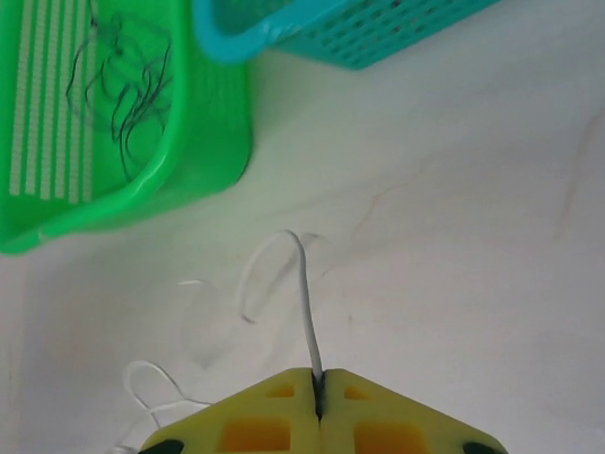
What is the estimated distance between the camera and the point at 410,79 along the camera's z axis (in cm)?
27.5

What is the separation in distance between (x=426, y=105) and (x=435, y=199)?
0.059m

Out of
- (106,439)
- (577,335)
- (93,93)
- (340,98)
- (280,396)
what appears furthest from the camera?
(93,93)

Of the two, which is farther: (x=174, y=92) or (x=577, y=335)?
(x=174, y=92)

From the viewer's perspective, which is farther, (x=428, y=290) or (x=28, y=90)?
(x=28, y=90)

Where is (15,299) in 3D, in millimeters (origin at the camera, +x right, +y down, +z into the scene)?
(-349, 89, 544)

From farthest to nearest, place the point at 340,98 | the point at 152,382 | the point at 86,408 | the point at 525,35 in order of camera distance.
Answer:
1. the point at 86,408
2. the point at 152,382
3. the point at 340,98
4. the point at 525,35

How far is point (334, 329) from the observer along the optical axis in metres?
0.278

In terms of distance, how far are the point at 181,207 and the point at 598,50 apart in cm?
31.2

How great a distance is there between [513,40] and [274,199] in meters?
0.180

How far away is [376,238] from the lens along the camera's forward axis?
272mm

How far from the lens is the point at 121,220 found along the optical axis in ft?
1.239

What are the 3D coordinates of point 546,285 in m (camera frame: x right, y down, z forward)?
(0.120, 0.029, 0.212)

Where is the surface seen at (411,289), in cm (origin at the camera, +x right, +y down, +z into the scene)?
(6.3, 3.6, 25.3)

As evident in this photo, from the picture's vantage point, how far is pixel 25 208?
39.8 centimetres

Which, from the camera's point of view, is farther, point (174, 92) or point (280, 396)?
point (174, 92)

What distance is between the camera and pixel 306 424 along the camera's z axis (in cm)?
6.9

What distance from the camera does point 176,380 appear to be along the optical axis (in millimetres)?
353

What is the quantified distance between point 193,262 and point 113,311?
0.116 m

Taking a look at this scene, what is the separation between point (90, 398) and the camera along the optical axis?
1.372ft

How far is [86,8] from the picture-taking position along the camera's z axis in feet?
1.613

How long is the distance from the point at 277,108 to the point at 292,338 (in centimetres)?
17.0

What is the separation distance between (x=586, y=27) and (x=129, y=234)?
1.267 feet
